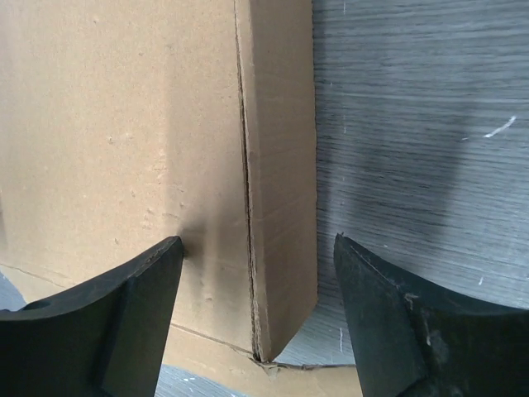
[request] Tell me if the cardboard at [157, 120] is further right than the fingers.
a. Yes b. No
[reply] b. No
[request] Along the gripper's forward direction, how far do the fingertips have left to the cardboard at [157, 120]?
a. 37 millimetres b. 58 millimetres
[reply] a. 37 millimetres
